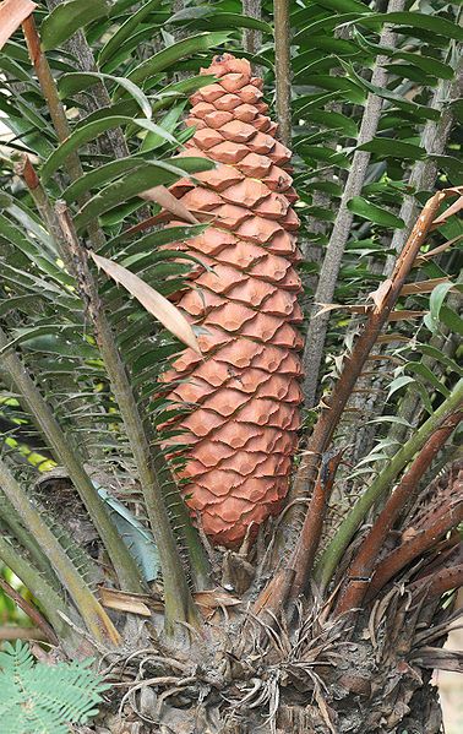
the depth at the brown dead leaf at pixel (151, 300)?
About 1.15 m.

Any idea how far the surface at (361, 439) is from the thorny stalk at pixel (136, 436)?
About 0.45 m.

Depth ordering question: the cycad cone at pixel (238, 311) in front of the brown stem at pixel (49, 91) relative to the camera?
No.

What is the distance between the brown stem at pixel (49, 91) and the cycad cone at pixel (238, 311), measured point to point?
About 0.32 m.

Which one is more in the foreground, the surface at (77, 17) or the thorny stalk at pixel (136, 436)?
The surface at (77, 17).

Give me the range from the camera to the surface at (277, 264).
About 1.47 m.

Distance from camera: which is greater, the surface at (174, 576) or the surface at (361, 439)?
The surface at (361, 439).

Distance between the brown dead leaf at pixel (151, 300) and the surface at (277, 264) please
About 0.35 m.

